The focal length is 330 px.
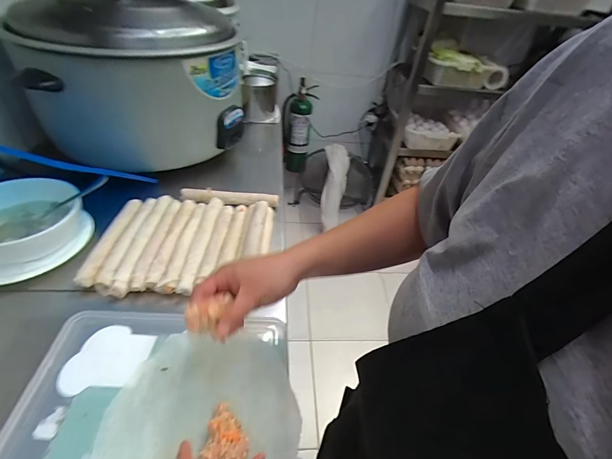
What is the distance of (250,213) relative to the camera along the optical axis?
644 millimetres

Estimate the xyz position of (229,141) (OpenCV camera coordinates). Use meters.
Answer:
(-0.181, -0.209, 0.776)

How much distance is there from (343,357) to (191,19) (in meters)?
1.307

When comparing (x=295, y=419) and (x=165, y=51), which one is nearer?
(x=295, y=419)

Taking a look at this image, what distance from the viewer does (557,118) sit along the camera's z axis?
0.215 meters

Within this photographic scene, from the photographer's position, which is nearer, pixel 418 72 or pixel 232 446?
pixel 232 446

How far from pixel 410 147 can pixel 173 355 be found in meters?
1.605

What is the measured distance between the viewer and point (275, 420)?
0.382m

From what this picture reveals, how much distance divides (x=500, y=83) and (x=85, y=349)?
189.1 centimetres

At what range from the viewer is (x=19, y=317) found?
18.34 inches

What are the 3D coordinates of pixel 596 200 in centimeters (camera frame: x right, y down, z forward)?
(15.3, -1.5, 17.2)

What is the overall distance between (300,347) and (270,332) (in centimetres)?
96.7

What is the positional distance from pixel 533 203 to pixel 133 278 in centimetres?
50.7

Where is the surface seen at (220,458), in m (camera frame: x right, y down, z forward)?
(-0.086, 0.232, 0.331)

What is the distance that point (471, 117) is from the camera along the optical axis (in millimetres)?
1818

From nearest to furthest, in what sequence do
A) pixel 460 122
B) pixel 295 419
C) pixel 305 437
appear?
pixel 295 419 < pixel 305 437 < pixel 460 122

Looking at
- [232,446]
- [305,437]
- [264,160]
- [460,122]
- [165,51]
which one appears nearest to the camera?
[232,446]

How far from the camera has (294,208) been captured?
2097 mm

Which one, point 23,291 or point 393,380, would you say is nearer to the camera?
point 393,380

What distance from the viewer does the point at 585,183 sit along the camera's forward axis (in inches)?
7.04

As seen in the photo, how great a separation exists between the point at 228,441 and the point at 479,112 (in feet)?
6.899

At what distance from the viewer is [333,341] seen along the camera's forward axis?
142.5cm

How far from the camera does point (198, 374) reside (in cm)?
41.1
